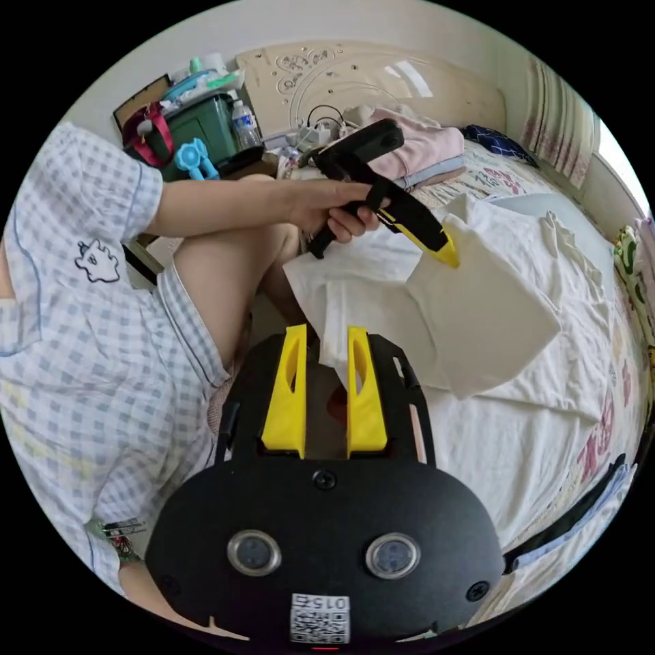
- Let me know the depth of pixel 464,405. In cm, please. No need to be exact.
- Pixel 464,405 sits about 25cm away.
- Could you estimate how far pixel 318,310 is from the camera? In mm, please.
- That's 359mm.
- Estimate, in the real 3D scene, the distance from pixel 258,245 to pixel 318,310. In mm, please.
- 292mm
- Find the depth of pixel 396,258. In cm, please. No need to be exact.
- Roughly 38cm from the viewpoint.
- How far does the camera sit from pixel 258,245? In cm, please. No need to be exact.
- That's 48cm.
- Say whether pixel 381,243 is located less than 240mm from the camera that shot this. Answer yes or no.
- No.
